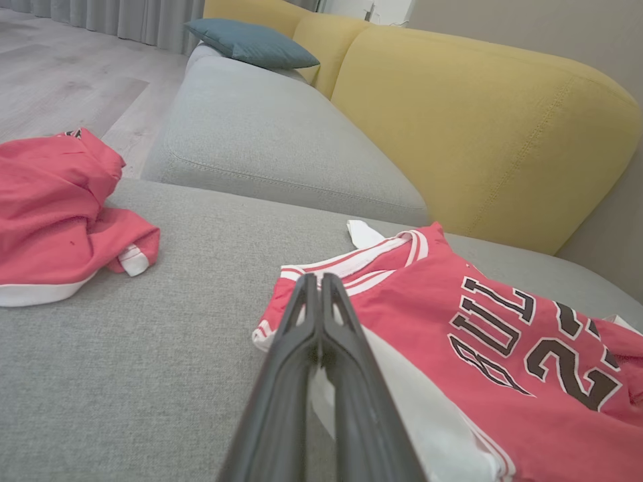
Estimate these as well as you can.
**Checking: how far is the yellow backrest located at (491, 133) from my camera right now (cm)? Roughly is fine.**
about 64 cm

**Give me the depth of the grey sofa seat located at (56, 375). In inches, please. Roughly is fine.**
about 6 in

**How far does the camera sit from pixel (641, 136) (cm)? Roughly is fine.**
about 64 cm

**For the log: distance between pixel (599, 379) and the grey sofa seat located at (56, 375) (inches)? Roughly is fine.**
about 15 in

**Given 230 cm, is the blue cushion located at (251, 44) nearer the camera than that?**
yep

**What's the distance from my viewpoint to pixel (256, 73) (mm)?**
about 1191 mm

